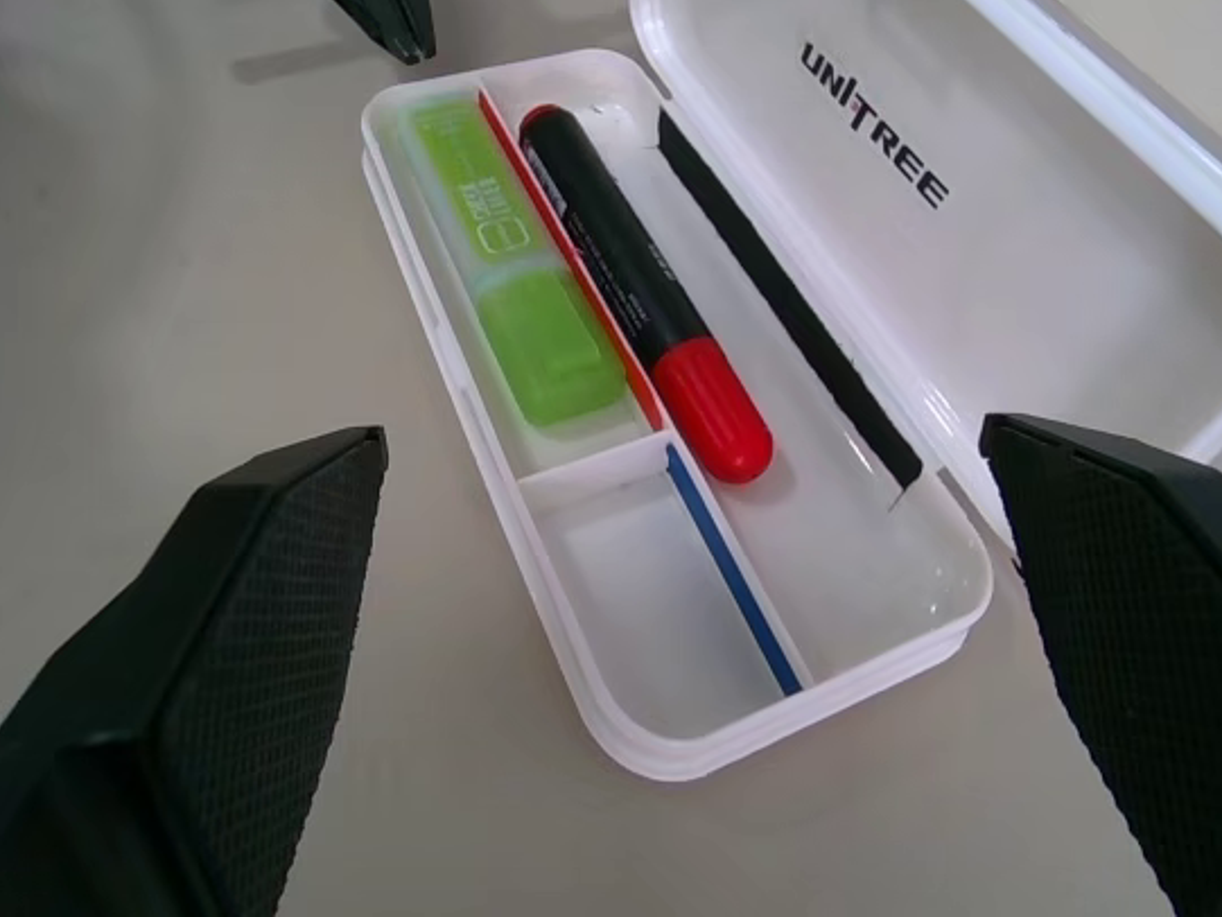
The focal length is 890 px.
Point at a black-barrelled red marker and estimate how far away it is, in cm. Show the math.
Position in the image: (638, 292)
Endpoints: (612, 315), (675, 276)
Apparent span = sqrt((675 - 612)**2 + (315 - 276)**2) = 74 px
Actual span ~ 1.9 cm
Distance from the camera = focal length * actual span / apparent span = 890 * 1.9 / 74 = 22.9 cm
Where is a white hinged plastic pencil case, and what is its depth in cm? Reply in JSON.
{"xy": [732, 721], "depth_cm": 17.7}
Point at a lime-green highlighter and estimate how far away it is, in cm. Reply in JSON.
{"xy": [502, 263], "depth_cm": 23.7}
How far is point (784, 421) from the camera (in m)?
0.219
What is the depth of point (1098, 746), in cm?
7.8
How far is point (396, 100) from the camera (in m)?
0.265
